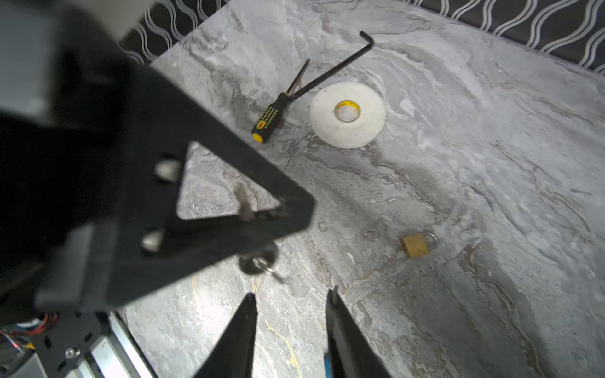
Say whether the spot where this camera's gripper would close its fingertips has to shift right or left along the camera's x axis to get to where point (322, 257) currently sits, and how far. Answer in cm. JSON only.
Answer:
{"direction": "right", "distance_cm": 4.0}

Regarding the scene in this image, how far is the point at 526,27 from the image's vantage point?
1.248 ft

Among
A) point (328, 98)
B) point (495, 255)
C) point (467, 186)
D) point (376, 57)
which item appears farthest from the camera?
point (376, 57)

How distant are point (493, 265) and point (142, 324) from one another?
432 mm

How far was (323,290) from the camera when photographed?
25.8 cm

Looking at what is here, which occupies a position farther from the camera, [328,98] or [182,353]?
[328,98]

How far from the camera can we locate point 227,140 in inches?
2.93

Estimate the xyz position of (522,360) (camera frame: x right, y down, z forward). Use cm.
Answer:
(23.8, 17.1, 21.8)

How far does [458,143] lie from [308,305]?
0.994 ft

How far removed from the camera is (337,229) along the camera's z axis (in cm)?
28.3

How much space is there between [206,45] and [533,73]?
59.1cm

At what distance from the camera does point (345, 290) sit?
25.6 cm

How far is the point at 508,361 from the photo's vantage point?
0.219 m

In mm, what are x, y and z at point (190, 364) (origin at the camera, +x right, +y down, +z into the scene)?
(-116, 194, 242)

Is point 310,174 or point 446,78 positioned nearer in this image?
point 310,174

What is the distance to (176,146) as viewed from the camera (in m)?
0.065

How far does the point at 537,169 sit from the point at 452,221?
0.144m

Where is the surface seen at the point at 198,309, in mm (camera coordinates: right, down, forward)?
(-115, 146, 262)

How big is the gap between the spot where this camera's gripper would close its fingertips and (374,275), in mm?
201

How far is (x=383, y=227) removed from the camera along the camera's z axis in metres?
0.278

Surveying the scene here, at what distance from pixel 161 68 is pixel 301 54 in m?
0.285

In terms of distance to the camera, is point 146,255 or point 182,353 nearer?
point 146,255

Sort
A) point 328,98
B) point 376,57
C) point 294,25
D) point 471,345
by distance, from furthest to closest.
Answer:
point 294,25
point 376,57
point 328,98
point 471,345

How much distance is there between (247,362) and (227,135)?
7.6cm

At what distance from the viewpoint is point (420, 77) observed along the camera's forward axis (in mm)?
363

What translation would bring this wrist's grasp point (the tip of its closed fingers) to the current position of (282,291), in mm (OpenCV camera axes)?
(-11, 75, 167)

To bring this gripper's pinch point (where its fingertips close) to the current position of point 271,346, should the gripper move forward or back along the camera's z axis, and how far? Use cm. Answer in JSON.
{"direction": "forward", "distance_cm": 14.7}
